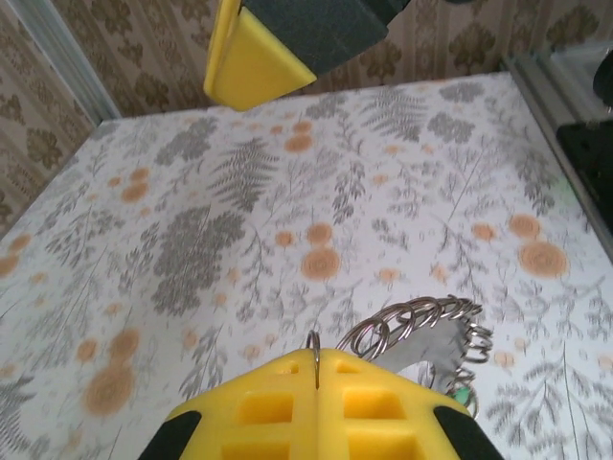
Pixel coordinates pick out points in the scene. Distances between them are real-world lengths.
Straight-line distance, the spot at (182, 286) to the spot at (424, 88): 44.6 centimeters.
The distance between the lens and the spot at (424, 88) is 56.3 centimeters.
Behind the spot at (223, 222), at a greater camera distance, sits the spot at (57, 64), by 20.4 centimeters.
